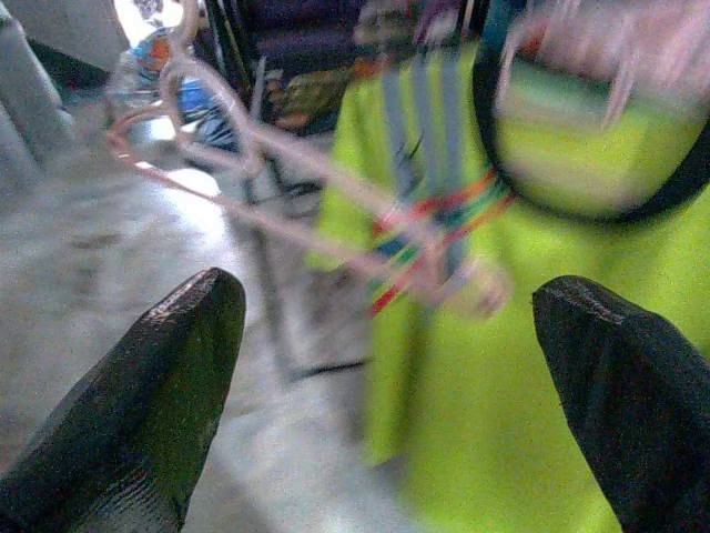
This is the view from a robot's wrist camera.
Input: which is nearer, pixel (693, 501) or pixel (305, 420)
Output: pixel (693, 501)
Input: Say the depth of pixel (435, 167). I need it in inches. Leave out the unit.
Output: 14.0
Input: Estimate the camera's range to pixel (292, 415). I need it in inches. Leave out the unit.
Output: 35.2
Input: How much farther off is pixel (457, 168) than pixel (631, 160) (inches)? Leave out the unit.
Output: 3.0
Input: Using depth, how far is pixel (121, 361) from pixel (305, 420) (inches)? Leave out the unit.
Output: 34.4
Input: Distance from camera to pixel (121, 361): does it exceed 1 inch? Write 1 for yes and 0 for no.
Output: 1
